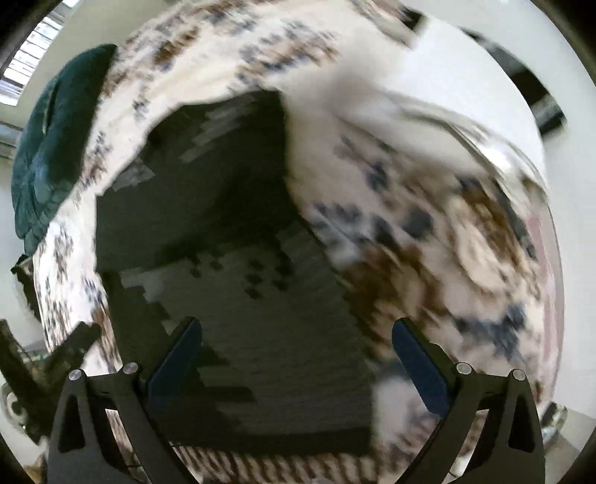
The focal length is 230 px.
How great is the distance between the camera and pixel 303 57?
325 mm

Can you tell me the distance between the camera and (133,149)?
0.41m

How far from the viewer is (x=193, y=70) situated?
0.38 meters

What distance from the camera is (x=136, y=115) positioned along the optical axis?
41.6 cm

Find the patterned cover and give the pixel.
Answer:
(428, 231)

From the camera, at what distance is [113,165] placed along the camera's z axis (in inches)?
16.73

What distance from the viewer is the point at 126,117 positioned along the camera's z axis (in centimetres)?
42.7

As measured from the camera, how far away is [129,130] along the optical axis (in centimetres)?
42.0

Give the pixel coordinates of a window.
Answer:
(34, 56)

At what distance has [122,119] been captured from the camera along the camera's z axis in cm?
43.1
